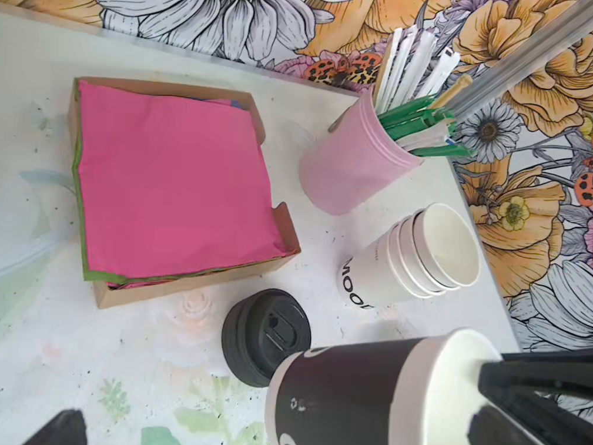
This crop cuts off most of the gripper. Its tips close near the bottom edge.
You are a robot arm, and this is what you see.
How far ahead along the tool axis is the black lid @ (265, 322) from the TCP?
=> 24.6 cm
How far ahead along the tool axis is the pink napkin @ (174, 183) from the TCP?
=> 32.1 cm
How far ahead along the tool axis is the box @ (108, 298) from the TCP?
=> 21.2 cm
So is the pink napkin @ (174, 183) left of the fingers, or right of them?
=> left
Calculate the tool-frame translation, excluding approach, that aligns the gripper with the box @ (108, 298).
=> left by 15.0 cm, down by 13.0 cm
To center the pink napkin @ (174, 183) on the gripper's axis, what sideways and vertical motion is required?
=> left by 11.2 cm, down by 7.6 cm
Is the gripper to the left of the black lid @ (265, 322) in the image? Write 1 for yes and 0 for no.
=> 0
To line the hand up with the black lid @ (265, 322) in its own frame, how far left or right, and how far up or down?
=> left by 1.7 cm, down by 18.6 cm
